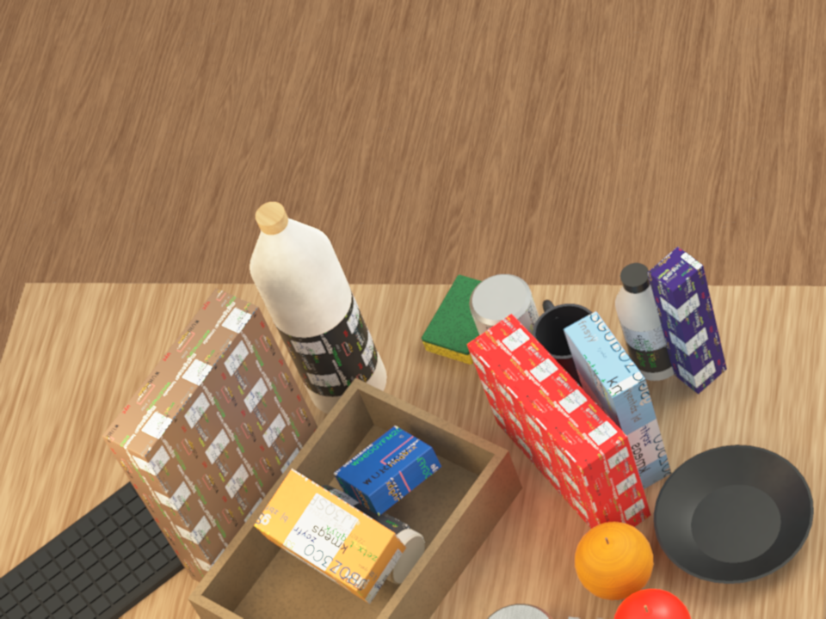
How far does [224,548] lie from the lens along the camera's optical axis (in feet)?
8.081

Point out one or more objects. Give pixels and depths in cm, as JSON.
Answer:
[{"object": "bottle", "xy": [313, 308], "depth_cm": 245.5}, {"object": "box", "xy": [687, 319], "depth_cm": 242.3}]

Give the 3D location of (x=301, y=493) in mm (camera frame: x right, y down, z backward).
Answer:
(-111, 184, -2387)

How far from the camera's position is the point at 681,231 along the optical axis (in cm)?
363.4

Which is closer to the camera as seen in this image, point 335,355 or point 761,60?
point 335,355

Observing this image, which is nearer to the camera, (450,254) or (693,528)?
(693,528)

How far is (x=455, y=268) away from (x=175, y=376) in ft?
4.593

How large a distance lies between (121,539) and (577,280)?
1233 mm

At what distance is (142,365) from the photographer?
272.0cm

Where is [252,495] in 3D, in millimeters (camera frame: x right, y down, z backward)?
(-166, 193, -2473)

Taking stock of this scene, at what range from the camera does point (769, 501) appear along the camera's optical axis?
7.956ft

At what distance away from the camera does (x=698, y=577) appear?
7.777 feet

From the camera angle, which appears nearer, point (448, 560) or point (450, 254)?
point (448, 560)

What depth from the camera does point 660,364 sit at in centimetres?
252.2

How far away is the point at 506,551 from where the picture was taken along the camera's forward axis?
2468 millimetres

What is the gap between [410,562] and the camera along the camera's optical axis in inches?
96.66

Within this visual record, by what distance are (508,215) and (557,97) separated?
9.49 inches

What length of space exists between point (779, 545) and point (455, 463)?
36.3 cm
